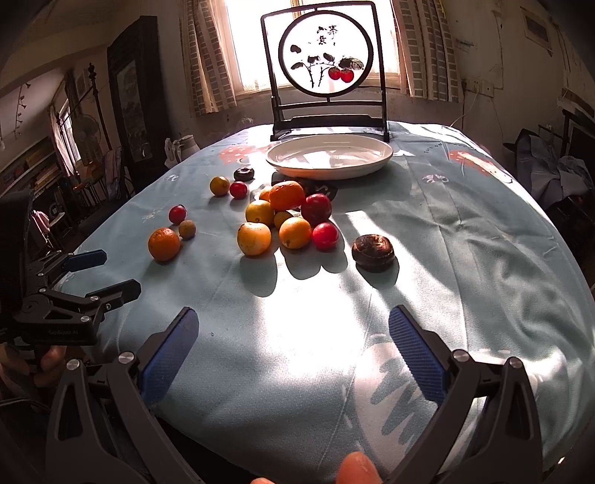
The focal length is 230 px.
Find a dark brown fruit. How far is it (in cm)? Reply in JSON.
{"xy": [372, 252], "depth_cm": 21.0}
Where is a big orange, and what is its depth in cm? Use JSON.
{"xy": [164, 244], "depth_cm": 26.1}
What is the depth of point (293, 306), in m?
0.194
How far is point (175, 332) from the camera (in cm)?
8.5
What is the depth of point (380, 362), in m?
0.134
